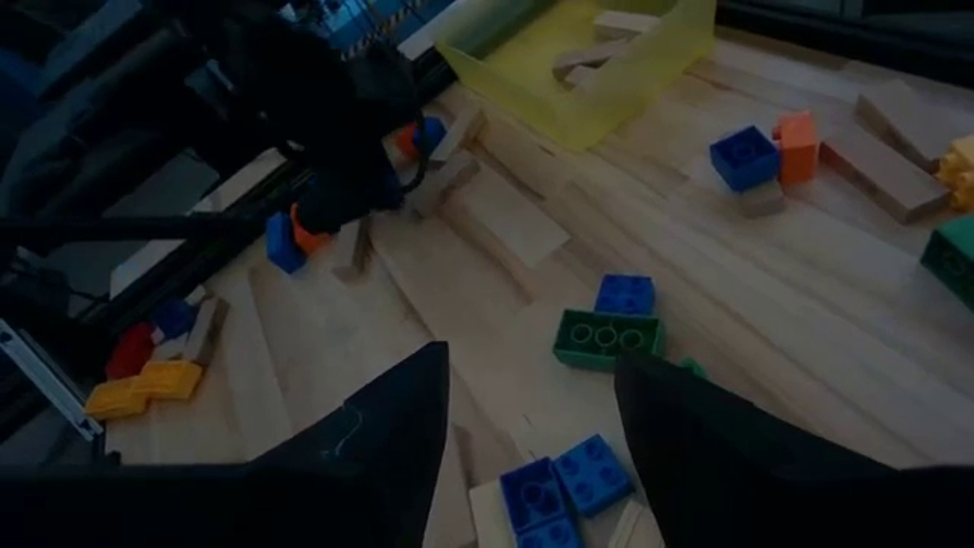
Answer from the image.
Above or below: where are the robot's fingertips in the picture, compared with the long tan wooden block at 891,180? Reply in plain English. In the picture, the robot's fingertips are below the long tan wooden block at 891,180.
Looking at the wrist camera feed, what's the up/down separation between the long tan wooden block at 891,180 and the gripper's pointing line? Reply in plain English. In the wrist camera image, the vertical offset of the long tan wooden block at 891,180 from the gripper's pointing line is 5 mm up.
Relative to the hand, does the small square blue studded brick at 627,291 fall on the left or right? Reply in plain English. To center on the small square blue studded brick at 627,291, the arm must translate right.
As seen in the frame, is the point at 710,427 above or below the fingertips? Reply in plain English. In the frame, the point at 710,427 is below the fingertips.
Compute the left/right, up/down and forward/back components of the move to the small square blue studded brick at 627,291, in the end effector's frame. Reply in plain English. The fingertips will meet the small square blue studded brick at 627,291 after a gripper-frame move of 77 mm right, 67 mm down and 204 mm forward.
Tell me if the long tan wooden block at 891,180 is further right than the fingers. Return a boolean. True
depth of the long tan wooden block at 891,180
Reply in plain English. The camera sees the long tan wooden block at 891,180 at a depth of 301 mm.
